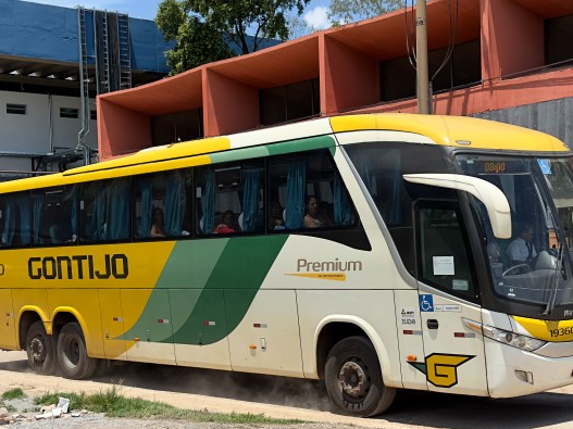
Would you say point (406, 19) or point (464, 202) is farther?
point (406, 19)

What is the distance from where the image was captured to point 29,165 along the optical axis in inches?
1664

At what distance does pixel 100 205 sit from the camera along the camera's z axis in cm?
1507

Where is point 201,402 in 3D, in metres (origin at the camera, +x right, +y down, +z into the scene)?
(-1.16, 2.58, 12.90)

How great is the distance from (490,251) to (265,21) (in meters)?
31.0

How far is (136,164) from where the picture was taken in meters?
14.5

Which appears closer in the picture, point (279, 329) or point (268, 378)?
point (279, 329)

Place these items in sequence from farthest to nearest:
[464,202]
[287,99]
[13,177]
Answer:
1. [13,177]
2. [287,99]
3. [464,202]

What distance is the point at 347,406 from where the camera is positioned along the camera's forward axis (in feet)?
35.9

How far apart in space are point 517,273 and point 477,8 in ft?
41.0

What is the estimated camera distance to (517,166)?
33.5ft

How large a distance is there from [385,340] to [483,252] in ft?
5.37

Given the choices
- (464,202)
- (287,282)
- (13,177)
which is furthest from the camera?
(13,177)

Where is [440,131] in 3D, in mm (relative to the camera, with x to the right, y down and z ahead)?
(1682, -900, 10214)

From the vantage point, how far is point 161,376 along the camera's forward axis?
1620cm

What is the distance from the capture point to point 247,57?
2662 centimetres

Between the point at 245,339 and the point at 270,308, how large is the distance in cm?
70

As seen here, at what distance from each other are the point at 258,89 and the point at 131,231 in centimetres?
1567

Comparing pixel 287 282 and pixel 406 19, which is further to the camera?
pixel 406 19

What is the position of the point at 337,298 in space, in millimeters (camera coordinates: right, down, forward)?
(605, 990, 11095)

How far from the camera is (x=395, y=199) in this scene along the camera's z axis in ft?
34.2

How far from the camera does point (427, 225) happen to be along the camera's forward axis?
33.2 ft

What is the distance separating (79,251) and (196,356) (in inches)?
133
